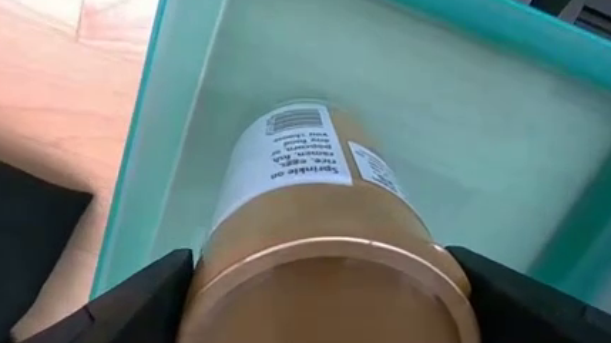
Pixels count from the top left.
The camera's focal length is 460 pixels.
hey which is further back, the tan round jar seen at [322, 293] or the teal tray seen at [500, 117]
My answer is the teal tray.
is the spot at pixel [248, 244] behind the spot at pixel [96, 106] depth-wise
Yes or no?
No
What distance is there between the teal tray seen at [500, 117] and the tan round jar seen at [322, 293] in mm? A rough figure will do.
About 139 millimetres apart.
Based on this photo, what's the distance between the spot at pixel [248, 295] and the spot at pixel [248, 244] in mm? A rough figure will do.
About 10 millimetres, straight-line.
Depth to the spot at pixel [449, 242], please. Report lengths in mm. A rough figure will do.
The spot at pixel [449, 242] sits about 214 millimetres away.
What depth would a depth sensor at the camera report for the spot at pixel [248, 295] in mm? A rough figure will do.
I'd say 86 millimetres.
